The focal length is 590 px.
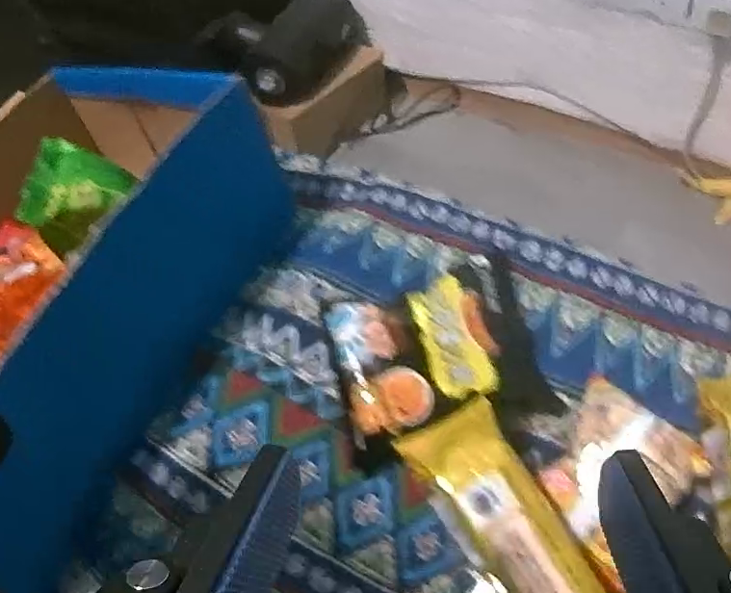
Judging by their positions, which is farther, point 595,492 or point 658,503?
point 595,492

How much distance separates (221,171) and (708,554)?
0.290 metres

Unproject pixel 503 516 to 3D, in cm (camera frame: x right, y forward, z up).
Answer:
(4.9, 20.5, -8.2)

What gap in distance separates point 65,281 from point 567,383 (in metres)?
0.245

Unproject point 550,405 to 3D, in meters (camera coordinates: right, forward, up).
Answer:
(0.090, 0.277, -0.054)

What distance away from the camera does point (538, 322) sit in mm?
303

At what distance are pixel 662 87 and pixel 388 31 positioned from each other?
0.481 metres

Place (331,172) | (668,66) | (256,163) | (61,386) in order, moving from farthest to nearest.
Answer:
(668,66), (331,172), (256,163), (61,386)

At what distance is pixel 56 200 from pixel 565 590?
11.19 inches

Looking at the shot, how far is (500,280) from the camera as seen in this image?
29.9 centimetres

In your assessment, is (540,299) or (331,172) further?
(331,172)

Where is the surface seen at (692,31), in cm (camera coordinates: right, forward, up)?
(42.3, 64.7, 36.2)

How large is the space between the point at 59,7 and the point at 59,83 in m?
0.372

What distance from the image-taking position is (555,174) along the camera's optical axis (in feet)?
2.847

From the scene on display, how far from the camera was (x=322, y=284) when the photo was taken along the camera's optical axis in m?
0.332

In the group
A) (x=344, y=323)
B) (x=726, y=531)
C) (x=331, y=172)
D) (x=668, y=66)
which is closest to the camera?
(x=726, y=531)

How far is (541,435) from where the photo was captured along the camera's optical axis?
0.276 metres

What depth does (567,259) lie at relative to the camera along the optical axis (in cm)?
30.8

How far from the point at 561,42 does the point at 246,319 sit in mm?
700

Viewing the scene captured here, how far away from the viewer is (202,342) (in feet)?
1.111

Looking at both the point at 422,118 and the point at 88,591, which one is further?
the point at 422,118

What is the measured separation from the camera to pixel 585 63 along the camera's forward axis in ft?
2.618

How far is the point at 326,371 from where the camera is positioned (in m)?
0.309
